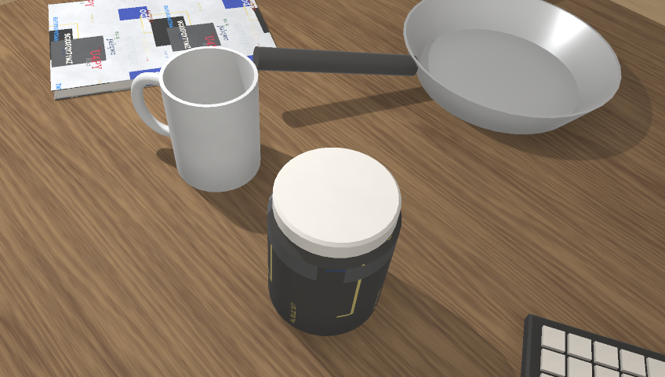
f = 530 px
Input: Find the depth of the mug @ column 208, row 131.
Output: Approximately 414 millimeters.
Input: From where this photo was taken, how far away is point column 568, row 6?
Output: 738 millimeters, roughly.
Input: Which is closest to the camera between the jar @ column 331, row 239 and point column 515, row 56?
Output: It's the jar @ column 331, row 239.
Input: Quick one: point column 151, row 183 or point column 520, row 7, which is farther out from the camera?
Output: Point column 520, row 7 is deeper.
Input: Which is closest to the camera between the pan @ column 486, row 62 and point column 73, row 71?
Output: It looks like point column 73, row 71 is nearer.
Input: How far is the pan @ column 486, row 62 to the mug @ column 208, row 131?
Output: That's roughly 369 millimeters.
